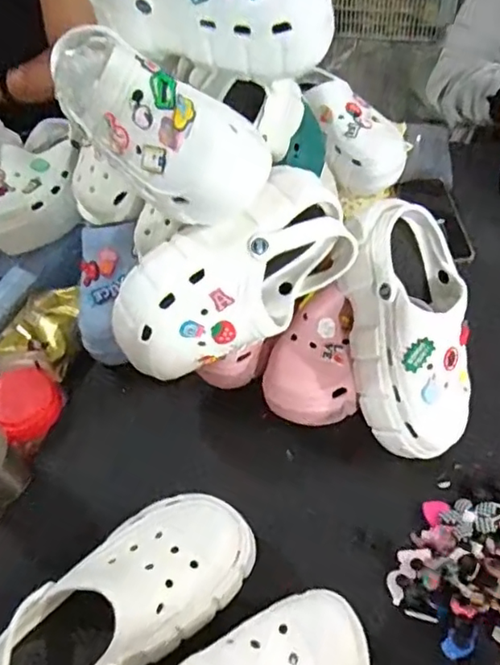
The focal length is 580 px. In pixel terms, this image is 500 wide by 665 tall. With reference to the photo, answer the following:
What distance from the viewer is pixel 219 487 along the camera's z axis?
639mm

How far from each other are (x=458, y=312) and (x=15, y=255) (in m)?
0.580

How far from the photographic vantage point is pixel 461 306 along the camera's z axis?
555 mm

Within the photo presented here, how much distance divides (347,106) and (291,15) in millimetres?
311

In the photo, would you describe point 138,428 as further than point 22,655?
Yes

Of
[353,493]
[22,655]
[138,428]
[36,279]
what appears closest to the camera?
[22,655]

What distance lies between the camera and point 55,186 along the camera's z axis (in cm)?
79.5

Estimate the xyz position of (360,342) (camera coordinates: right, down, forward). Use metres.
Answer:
(0.113, 0.011, 0.589)

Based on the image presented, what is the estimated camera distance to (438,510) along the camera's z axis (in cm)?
56.9

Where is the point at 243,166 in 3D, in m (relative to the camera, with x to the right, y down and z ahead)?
(-0.006, -0.150, 0.520)

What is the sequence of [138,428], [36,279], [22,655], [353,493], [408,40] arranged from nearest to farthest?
[22,655], [353,493], [138,428], [36,279], [408,40]

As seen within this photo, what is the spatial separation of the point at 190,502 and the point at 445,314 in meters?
0.297

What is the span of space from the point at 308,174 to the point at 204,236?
0.128 m

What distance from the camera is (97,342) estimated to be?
0.676 metres

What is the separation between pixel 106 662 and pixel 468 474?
38.1 centimetres

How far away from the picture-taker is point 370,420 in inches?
23.60

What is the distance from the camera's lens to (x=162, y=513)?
538mm

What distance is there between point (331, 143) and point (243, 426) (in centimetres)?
42.8

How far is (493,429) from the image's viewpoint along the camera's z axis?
2.047 ft

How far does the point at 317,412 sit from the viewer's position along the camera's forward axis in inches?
23.86

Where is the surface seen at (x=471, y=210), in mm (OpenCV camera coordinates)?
(313, -173, 815)

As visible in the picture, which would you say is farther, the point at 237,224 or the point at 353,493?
the point at 353,493

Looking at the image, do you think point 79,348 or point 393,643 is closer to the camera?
point 393,643
